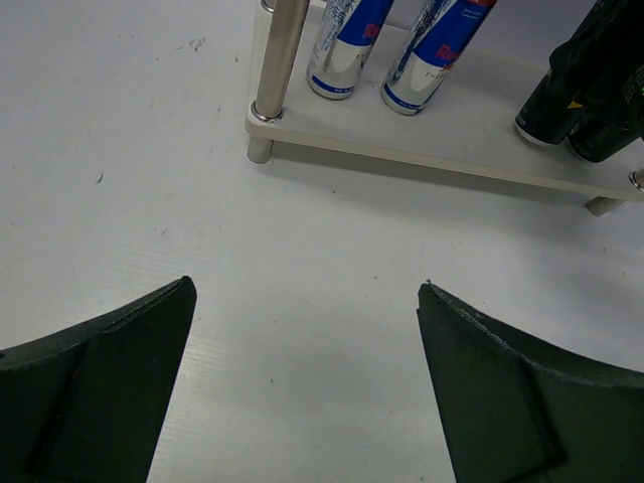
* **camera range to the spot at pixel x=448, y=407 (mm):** 115
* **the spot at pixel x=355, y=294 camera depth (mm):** 382
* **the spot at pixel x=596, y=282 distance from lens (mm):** 475
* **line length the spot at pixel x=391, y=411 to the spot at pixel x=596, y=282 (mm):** 321
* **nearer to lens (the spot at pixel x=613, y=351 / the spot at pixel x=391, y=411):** spot at pixel x=391, y=411
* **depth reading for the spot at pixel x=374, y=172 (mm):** 455
